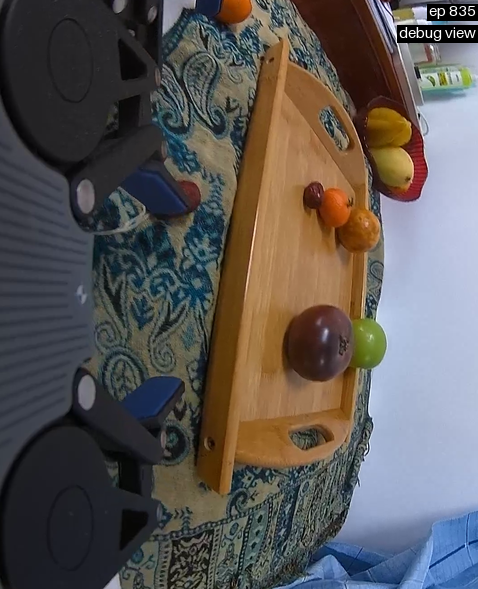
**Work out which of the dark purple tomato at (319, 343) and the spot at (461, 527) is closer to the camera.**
The dark purple tomato at (319, 343)

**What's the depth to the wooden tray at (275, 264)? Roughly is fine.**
27 cm

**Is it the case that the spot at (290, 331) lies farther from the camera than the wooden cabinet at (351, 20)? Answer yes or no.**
No

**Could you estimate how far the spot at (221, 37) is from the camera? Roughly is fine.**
23 cm

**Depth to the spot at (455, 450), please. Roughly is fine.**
54 cm

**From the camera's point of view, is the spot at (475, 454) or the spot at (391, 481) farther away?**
The spot at (391, 481)

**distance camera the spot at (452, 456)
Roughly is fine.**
54 cm

